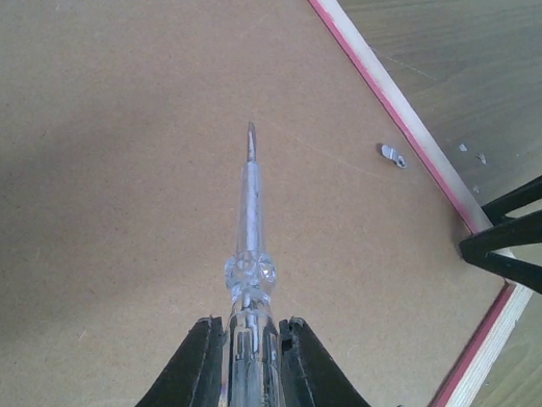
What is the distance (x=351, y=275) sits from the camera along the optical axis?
23.8cm

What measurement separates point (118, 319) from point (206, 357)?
4.80 inches

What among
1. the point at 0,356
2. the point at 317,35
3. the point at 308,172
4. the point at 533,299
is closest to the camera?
the point at 0,356

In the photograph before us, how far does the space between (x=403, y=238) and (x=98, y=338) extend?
0.606 feet

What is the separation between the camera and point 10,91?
0.175 m

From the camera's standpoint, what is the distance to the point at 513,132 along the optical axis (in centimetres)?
34.0

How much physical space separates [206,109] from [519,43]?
314 millimetres

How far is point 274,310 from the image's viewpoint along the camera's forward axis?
0.695ft

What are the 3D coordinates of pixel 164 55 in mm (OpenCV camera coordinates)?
(-56, -78, 212)

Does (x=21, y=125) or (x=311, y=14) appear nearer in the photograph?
(x=21, y=125)

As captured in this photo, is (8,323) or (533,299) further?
(533,299)

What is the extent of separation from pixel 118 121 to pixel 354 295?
15.8 cm

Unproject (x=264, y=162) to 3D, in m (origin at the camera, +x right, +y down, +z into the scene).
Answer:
(-0.004, -0.022, 0.227)

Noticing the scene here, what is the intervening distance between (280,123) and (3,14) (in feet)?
0.481

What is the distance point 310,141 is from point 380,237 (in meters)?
0.073

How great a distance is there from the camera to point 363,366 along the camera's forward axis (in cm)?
23.0

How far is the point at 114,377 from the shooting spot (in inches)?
6.79

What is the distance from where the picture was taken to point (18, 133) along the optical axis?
0.173 m

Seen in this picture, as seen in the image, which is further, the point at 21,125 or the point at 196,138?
the point at 196,138

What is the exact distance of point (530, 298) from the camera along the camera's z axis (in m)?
0.306

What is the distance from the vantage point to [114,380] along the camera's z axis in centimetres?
17.2

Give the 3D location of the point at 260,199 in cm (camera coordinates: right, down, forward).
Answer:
(-0.6, -0.2, 21.3)

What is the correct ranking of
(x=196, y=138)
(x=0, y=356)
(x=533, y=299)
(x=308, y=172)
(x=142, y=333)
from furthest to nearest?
(x=533, y=299)
(x=308, y=172)
(x=196, y=138)
(x=142, y=333)
(x=0, y=356)
